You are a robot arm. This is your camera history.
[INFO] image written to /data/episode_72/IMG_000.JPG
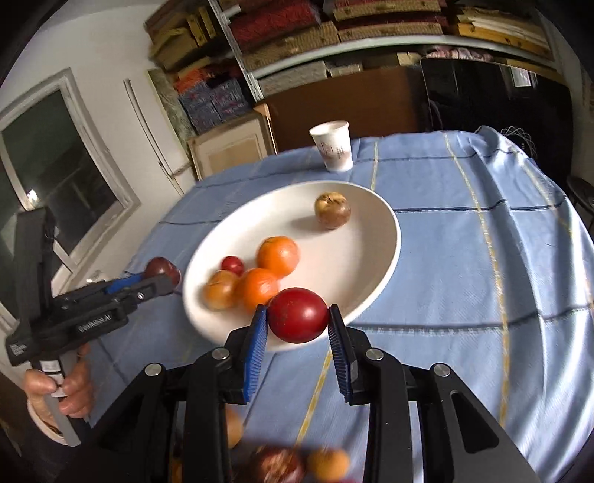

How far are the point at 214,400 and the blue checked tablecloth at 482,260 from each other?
25.5 cm
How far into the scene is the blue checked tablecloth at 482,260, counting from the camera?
18.2 cm
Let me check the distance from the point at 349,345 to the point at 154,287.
17.0 cm
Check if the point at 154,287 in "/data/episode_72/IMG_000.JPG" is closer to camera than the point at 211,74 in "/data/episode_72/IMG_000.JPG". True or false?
True
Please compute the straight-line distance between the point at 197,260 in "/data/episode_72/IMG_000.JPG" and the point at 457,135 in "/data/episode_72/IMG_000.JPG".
55.5 cm
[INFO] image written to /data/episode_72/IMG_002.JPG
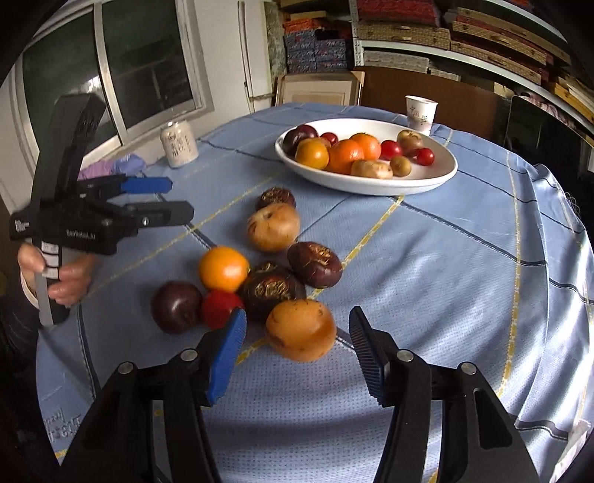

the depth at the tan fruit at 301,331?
11.5 cm
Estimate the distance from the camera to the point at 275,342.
11.9 cm
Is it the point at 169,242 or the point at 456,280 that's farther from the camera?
The point at 169,242
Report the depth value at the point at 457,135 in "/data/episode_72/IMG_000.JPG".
36.0 cm
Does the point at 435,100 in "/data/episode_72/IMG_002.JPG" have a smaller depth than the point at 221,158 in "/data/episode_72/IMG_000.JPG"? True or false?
True
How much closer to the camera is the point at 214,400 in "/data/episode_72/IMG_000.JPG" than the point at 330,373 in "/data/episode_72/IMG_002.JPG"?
7.0 cm
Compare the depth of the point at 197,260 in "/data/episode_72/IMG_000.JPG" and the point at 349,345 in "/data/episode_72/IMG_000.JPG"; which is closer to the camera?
The point at 349,345 in "/data/episode_72/IMG_000.JPG"
